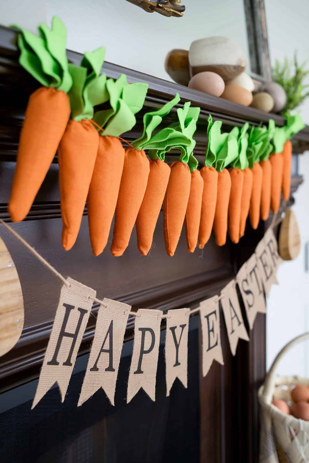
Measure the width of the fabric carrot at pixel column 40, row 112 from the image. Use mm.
About 49 mm.
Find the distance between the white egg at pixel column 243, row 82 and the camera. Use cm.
About 102.5 cm.
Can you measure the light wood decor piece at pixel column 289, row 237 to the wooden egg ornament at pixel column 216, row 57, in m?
About 0.504 m.
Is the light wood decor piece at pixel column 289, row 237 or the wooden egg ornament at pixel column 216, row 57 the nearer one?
The wooden egg ornament.
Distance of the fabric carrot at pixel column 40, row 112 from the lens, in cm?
About 63.8 cm.
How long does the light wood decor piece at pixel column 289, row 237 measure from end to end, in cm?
About 11.9 cm.
